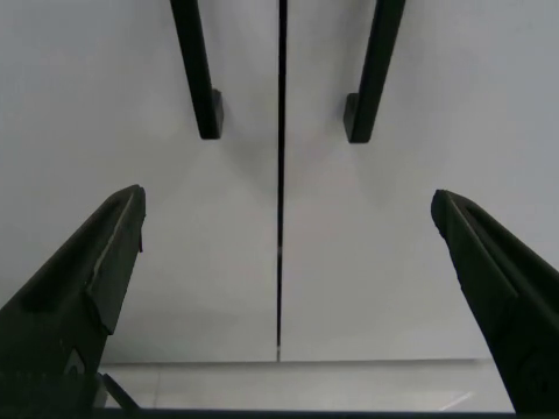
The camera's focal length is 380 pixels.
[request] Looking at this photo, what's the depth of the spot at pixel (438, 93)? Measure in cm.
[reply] 20.0 cm.
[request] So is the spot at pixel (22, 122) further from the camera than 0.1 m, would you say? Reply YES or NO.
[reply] YES.
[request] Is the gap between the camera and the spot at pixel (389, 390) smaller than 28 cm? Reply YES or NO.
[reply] NO.
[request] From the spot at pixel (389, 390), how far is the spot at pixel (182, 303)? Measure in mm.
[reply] 416 mm.
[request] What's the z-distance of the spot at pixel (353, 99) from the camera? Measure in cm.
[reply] 19.7 cm.
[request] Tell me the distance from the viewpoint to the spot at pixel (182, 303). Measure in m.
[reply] 0.406 m.
